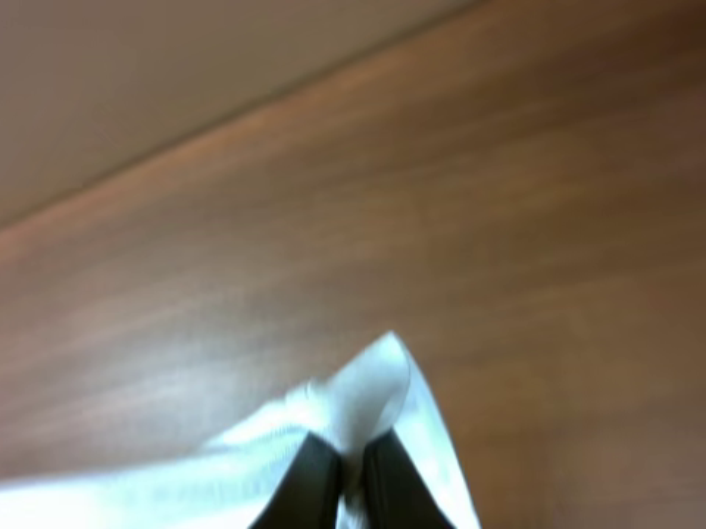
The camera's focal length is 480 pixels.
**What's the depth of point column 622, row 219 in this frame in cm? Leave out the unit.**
32.6

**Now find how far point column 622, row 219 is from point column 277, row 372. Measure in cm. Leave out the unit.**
28.8

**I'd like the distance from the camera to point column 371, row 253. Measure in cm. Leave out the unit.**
39.0

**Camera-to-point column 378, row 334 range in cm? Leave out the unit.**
37.4

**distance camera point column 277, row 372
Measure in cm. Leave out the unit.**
40.0

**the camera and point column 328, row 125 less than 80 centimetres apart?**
yes

